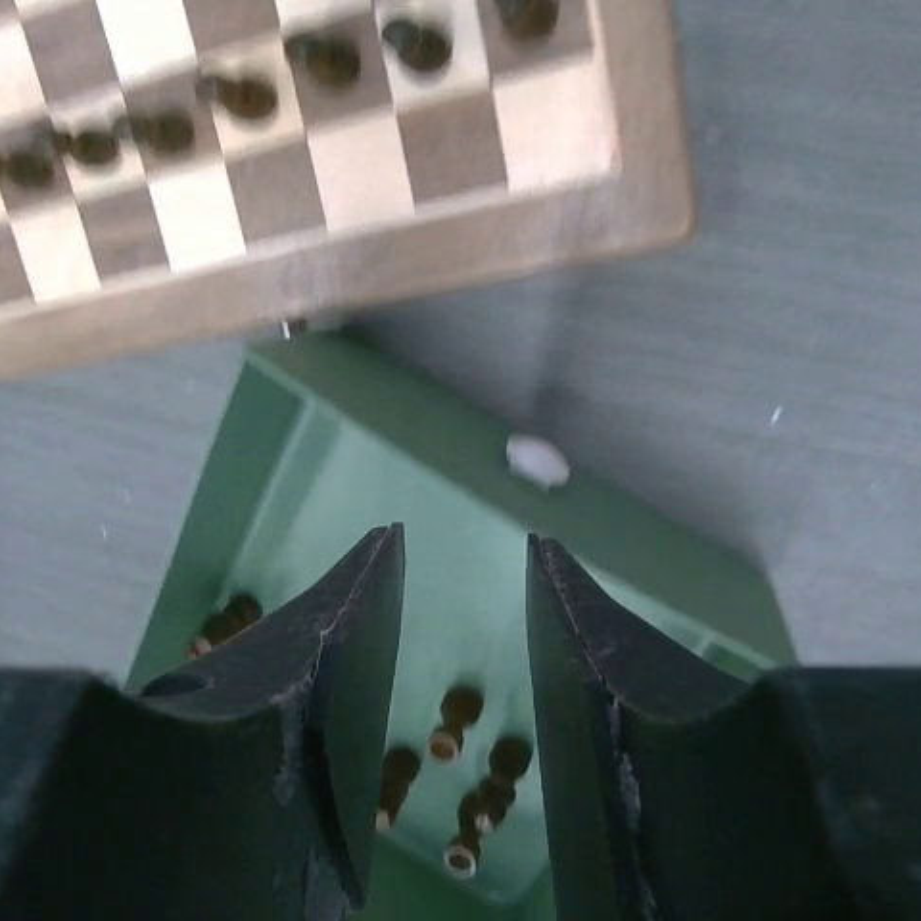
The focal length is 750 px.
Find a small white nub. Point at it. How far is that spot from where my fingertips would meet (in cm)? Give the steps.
Where the fingertips would meet: at (460, 550), depth ≈ 14.9 cm
Small white nub: at (534, 459), depth ≈ 23.3 cm
Ahead = object depth - fingertip depth = 23.3 - 14.9 = 8.4 cm
Right of the fingertips ≈ 2.1 cm
Down from the fingertips ≈ -1.8 cm
Straight-line distance = sqrt(ahead^2 + right^2 + down^2) = sqrt(8.4^2 + 2.1^2 + (-1.8)^2) = 8.8 cm
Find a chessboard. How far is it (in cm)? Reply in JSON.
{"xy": [116, 177], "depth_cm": 25.5}
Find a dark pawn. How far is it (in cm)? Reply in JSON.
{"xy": [329, 58], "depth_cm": 22.3}
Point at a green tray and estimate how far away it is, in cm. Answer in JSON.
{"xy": [338, 446], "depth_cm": 28.9}
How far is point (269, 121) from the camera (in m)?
0.237
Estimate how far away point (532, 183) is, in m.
0.223
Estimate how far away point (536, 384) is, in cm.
26.4
